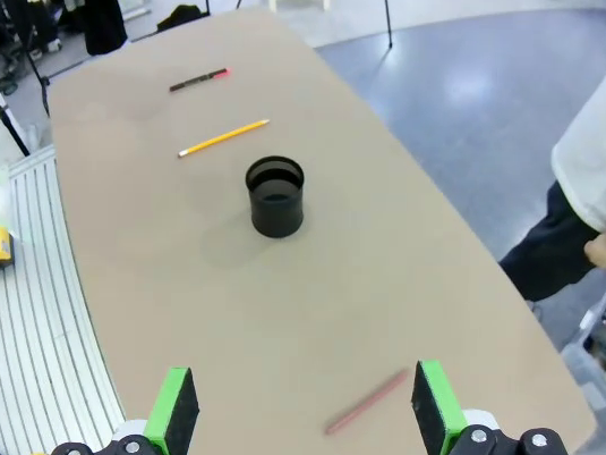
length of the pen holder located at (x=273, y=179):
122 mm
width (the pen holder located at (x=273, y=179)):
72 mm
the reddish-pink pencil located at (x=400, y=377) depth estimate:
533 mm
